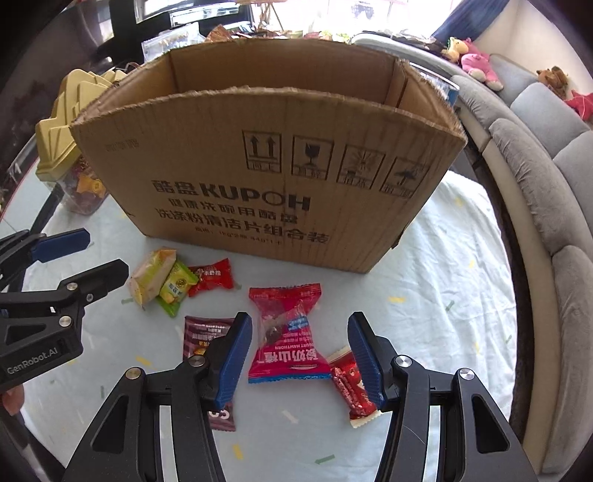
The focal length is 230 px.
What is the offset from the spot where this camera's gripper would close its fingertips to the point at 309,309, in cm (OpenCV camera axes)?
(0.6, 0.3, 3.5)

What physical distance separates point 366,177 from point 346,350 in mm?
128

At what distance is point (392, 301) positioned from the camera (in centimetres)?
18.6

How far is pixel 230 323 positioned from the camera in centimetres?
16.5

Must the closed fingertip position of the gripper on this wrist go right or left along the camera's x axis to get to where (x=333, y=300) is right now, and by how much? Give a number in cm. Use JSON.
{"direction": "right", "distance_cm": 2.6}

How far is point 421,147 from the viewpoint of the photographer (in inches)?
2.87

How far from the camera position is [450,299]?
18.9cm

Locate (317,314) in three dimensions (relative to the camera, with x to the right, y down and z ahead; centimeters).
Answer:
(1.4, 4.7, 17.8)

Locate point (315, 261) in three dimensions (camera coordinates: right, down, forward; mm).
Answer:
(13, 5, 185)

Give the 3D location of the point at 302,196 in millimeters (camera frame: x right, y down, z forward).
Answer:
(1, -30, 114)

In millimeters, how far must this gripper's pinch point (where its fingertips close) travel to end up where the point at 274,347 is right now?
31

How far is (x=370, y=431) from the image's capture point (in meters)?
0.134

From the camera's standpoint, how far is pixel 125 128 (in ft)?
0.254

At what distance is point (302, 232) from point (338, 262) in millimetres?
48

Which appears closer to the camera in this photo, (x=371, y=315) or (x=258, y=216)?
(x=258, y=216)

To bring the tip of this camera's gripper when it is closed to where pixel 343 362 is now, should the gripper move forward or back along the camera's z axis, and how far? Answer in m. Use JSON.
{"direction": "forward", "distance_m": 0.021}

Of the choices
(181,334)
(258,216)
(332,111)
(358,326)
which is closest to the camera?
(332,111)

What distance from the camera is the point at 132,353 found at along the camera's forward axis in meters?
0.148

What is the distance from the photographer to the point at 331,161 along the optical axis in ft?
0.296

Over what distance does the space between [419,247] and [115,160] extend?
0.883 ft

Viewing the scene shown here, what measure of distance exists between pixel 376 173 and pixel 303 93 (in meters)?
0.046

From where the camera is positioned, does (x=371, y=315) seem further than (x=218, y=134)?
Yes

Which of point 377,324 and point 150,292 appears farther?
point 377,324

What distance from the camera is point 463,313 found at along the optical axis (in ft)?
0.595

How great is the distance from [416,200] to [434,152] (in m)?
0.031

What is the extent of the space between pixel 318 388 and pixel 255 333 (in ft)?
0.212

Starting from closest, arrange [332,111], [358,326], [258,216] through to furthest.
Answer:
[332,111] < [358,326] < [258,216]
